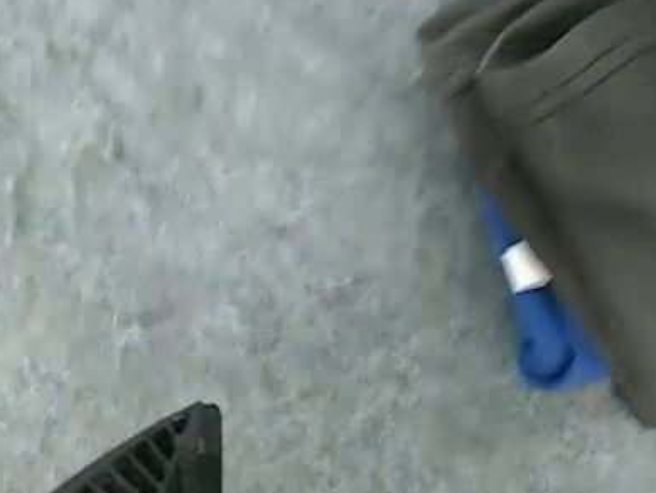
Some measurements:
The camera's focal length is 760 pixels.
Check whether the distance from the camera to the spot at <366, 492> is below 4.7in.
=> No.
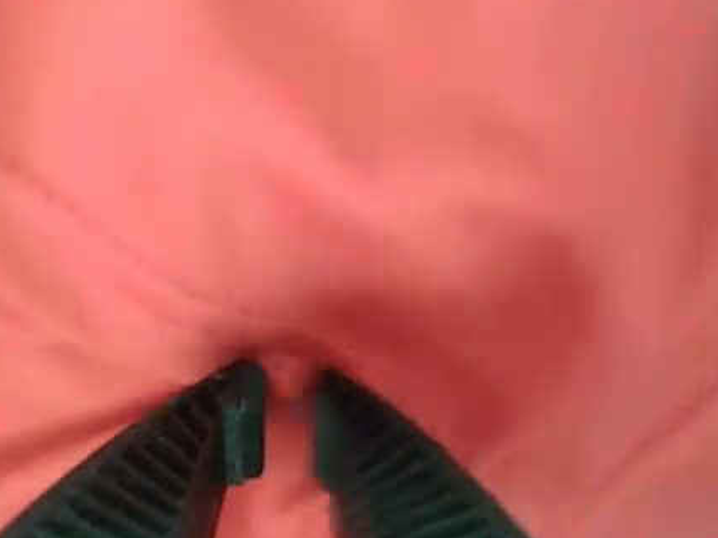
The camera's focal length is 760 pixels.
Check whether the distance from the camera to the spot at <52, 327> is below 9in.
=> Yes.
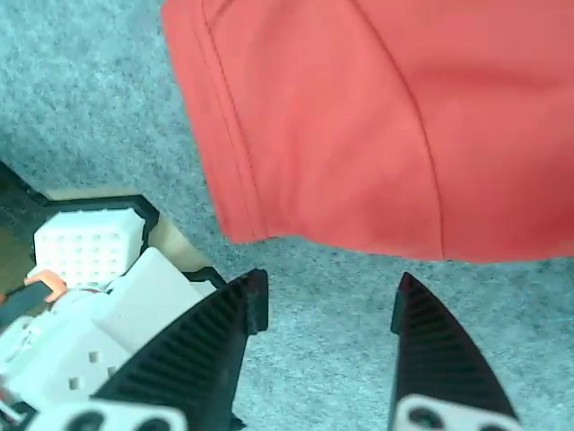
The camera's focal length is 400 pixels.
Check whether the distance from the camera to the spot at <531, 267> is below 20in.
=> Yes.
